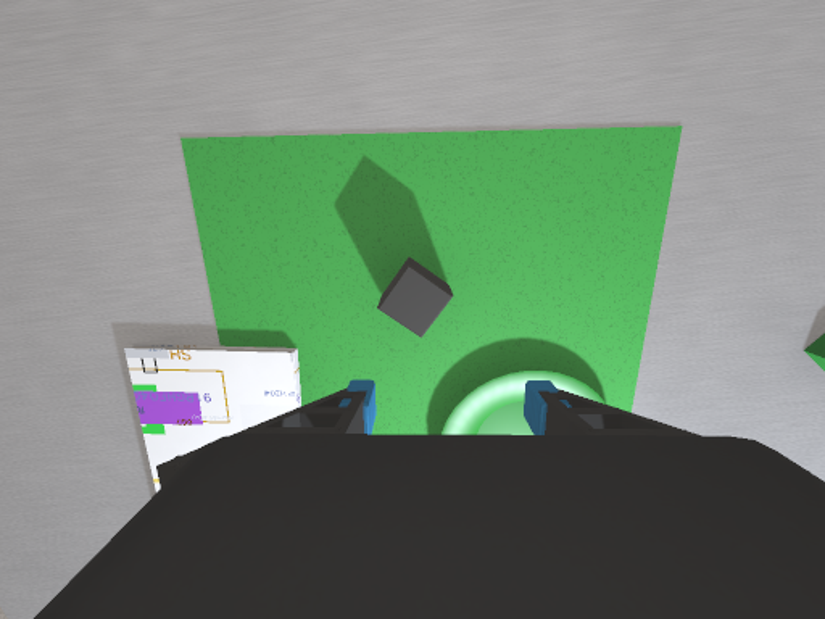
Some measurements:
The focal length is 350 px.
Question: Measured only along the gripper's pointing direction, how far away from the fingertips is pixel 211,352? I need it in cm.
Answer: Approx. 14.9 cm.

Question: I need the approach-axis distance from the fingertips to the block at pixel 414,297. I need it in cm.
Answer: Approx. 12.2 cm.

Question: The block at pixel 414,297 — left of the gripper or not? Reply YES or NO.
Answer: YES.

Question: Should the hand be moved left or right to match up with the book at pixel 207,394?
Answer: Left.

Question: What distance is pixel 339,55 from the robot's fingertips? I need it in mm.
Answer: Approx. 237 mm.

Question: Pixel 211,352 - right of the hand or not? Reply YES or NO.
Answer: NO.

